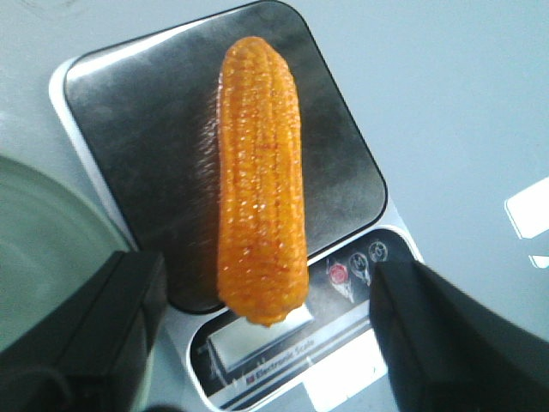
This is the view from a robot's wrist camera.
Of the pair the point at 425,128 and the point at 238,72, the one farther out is the point at 425,128.
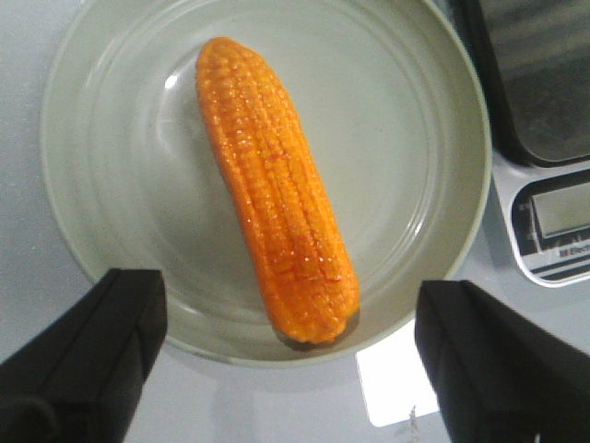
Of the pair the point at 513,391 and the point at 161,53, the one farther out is the point at 161,53.
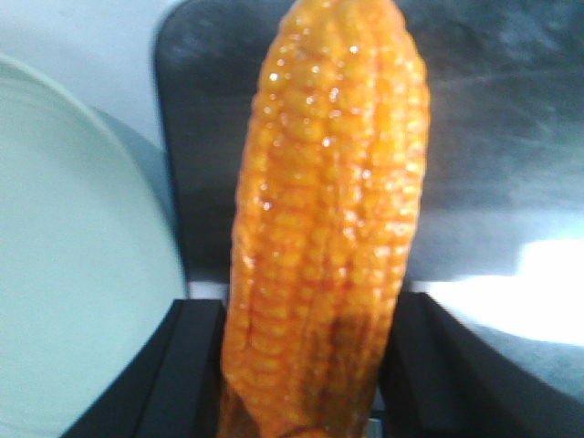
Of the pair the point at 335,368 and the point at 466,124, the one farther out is the point at 466,124.
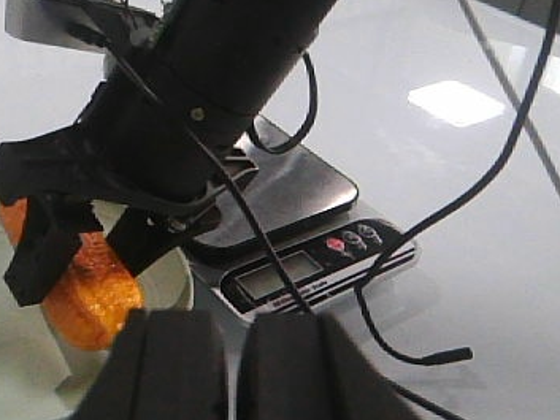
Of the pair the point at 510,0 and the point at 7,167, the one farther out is the point at 510,0.
